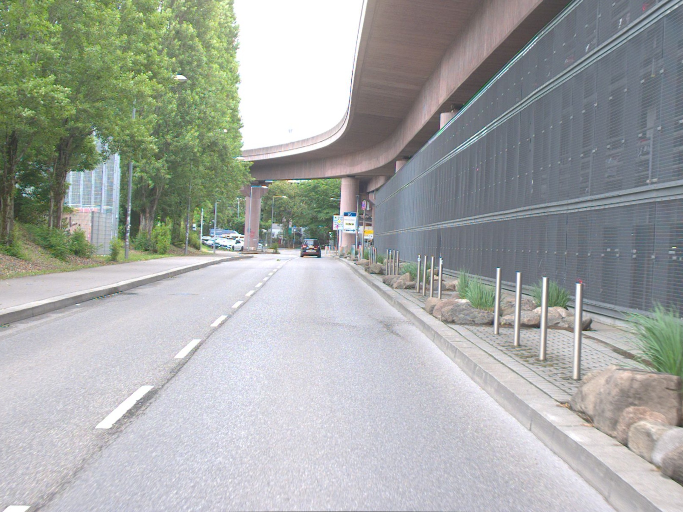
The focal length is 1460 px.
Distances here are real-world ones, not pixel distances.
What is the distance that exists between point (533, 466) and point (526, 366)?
541 cm

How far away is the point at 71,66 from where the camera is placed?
48861 mm

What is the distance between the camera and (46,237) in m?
58.8

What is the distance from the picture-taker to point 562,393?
12.7 metres

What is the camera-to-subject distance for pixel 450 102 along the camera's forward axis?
236 ft

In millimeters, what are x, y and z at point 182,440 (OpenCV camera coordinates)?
(-1163, 1345, 10726)

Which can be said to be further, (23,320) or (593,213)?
(593,213)

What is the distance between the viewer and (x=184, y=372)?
1577 cm

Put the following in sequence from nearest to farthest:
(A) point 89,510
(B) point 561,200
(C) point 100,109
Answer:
1. (A) point 89,510
2. (B) point 561,200
3. (C) point 100,109

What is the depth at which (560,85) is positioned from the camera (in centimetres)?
3147

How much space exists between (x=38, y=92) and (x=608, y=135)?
19.1 m

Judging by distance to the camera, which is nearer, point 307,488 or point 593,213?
point 307,488

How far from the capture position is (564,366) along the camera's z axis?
1528 centimetres

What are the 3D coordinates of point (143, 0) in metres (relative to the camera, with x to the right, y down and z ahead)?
(-7.82, -10.00, 57.54)

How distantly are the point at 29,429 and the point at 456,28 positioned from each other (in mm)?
51868

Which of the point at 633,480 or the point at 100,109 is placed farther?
the point at 100,109

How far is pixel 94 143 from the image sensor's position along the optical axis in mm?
59448

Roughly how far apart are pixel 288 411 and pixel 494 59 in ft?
135

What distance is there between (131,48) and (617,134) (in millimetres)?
26524

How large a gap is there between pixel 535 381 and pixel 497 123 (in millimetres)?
30947

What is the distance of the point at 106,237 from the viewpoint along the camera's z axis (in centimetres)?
6764

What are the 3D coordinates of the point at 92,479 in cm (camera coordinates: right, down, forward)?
(-156, 138, 912)

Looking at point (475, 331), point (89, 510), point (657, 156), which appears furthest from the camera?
point (657, 156)
